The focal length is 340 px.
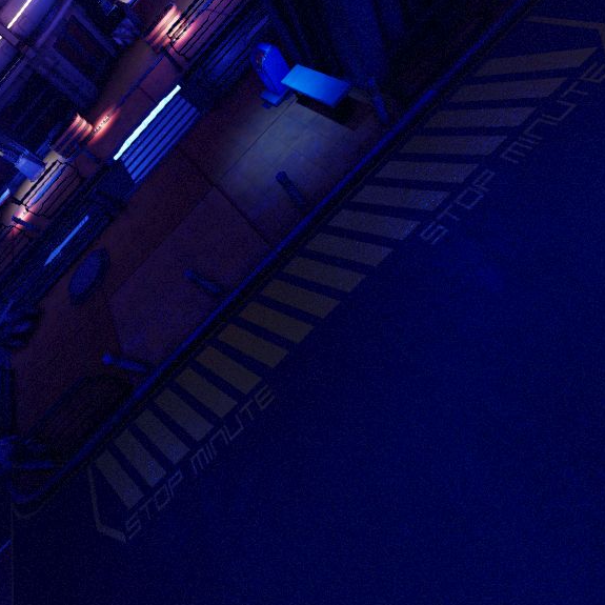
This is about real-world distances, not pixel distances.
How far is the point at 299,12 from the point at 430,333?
8.15 metres

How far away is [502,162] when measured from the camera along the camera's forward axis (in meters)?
6.13

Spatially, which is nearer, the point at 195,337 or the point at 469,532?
the point at 469,532

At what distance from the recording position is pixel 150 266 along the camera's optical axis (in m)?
10.3

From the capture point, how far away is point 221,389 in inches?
289

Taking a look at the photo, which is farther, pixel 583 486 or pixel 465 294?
pixel 465 294

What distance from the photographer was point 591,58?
19.9 feet

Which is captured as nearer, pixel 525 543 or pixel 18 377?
pixel 525 543

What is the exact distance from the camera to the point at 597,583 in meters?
3.56

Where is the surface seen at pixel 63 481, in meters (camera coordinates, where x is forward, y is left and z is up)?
(8.77, 6.10, -4.60)

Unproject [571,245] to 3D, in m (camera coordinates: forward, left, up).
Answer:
(5.01, -4.13, 0.86)

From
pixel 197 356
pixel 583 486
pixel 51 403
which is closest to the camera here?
pixel 583 486

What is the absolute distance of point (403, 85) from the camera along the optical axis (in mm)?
7961

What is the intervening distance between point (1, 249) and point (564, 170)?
2357cm

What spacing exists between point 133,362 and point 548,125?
32.5ft

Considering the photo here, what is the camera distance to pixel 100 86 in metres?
20.7

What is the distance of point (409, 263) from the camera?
6.27 meters

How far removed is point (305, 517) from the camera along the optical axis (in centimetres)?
541

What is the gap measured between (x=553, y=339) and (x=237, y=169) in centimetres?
888

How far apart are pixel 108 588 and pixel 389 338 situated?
24.6ft

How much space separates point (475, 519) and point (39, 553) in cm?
991

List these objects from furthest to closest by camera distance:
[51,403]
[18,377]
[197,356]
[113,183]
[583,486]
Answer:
[113,183] > [18,377] > [51,403] > [197,356] > [583,486]

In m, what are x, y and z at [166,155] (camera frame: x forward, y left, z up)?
(12.81, 5.00, 5.44)
